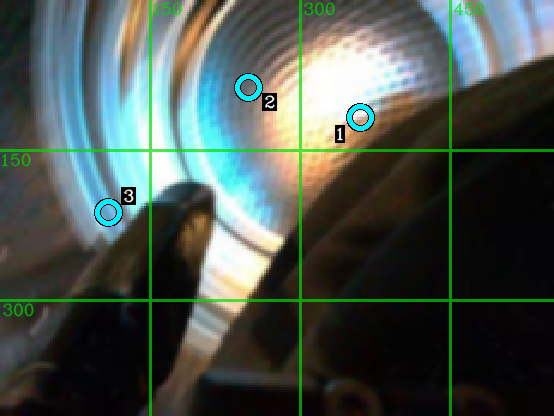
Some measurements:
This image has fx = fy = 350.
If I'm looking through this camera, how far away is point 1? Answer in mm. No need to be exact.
approx. 396 mm
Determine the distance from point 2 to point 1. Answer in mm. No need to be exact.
approx. 141 mm
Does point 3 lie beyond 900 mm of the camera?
nope
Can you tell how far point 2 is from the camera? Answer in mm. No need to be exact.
approx. 427 mm
